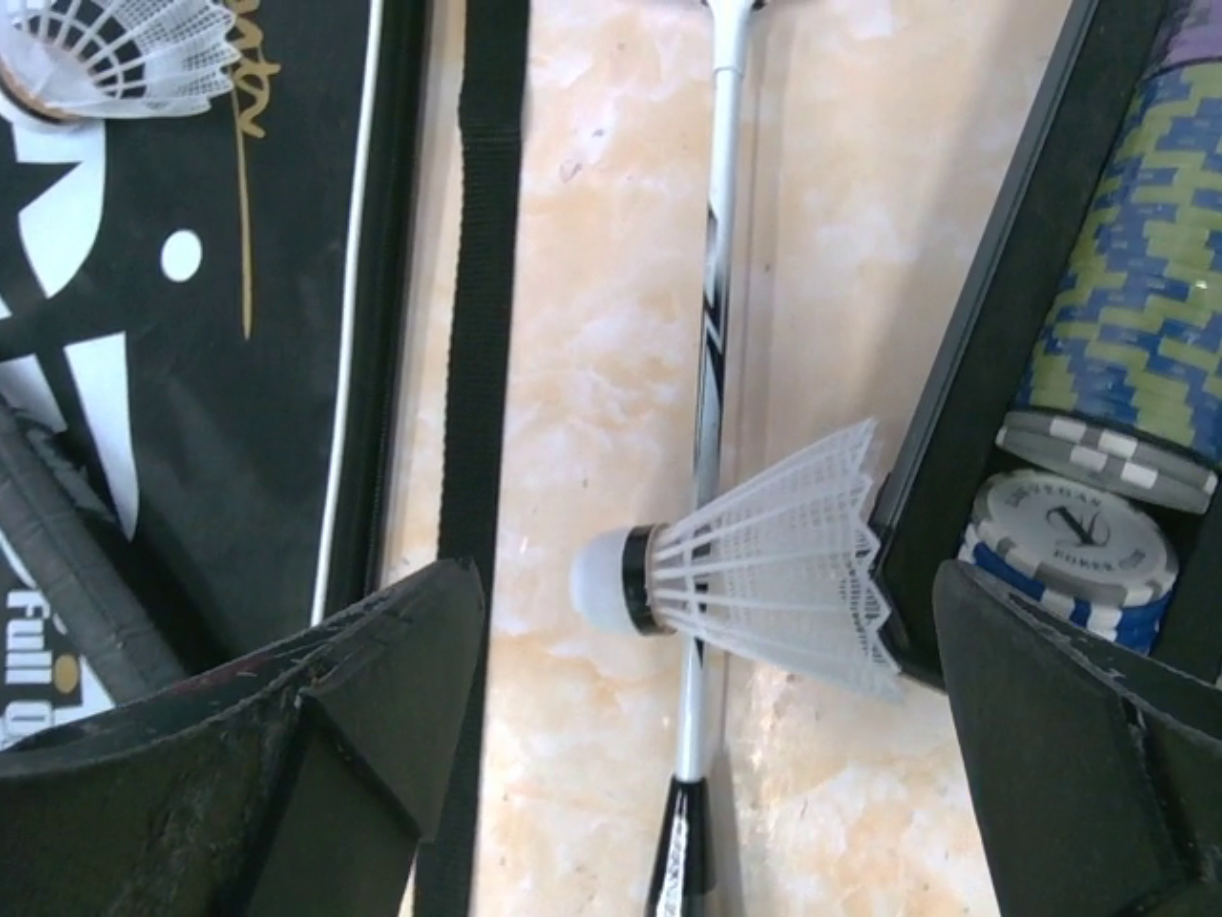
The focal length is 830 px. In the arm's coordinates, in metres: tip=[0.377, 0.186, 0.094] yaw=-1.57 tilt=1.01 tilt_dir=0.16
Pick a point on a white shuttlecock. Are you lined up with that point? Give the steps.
White shuttlecock: at (747, 577)
Going straight down, the gripper lands at: (732, 576)
Offset right in the picture ≈ 0.004 m
Offset up in the picture ≈ 0.000 m
Picture right, in the arm's axes = (cos(yaw), sin(yaw)) = (cos(-1.57), sin(-1.57)) = (0.001, -1.000)
Picture up, in the arm's axes = (-sin(yaw), cos(yaw)) = (1.000, 0.001)
Move = offset right × picture right + offset up × picture up = 0.004 × (0.001, -1.000) + 0.000 × (1.000, 0.001) = (0.000, -0.004) m
New position = tip + move = (0.377, 0.186) + (0.000, -0.004) = (0.377, 0.182) m
Length of the move = √(0.000² + (-0.004)²) = 0.004 m
Lined up (within 0.02 m)? 0.004 < 0.02, so yes
